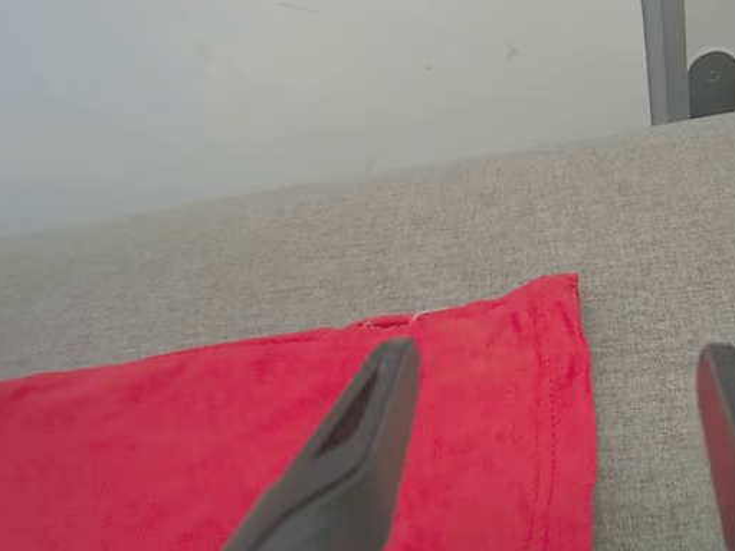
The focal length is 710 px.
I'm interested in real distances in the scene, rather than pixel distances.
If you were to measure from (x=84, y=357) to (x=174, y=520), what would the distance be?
10.5 centimetres

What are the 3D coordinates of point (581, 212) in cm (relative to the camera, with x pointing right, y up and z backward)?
(8.7, 2.6, -28.2)

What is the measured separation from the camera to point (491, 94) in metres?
0.55

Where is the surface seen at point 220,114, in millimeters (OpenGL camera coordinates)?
(-115, 132, -617)

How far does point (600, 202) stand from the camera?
284 mm

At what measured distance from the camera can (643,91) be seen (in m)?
0.53

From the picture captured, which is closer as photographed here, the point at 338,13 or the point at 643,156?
the point at 643,156

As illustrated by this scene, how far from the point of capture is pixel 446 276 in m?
0.28

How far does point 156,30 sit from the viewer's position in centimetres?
57.5

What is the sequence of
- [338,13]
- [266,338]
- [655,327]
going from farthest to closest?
[338,13]
[266,338]
[655,327]

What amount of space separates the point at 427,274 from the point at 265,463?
9.2 cm

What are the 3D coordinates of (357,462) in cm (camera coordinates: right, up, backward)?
(-0.1, -2.2, -8.9)

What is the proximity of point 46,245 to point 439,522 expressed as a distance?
0.28m

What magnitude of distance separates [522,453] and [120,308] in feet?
0.65

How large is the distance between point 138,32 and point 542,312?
1.483 ft

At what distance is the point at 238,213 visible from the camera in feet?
1.21

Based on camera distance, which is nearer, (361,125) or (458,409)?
(458,409)

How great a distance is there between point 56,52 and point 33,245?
258mm

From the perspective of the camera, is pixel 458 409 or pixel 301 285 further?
pixel 301 285

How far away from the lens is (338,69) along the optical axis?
0.57 metres

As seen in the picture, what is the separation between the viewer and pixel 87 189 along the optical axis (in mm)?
702

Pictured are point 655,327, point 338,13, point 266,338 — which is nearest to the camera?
point 655,327

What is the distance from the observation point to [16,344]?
340 mm
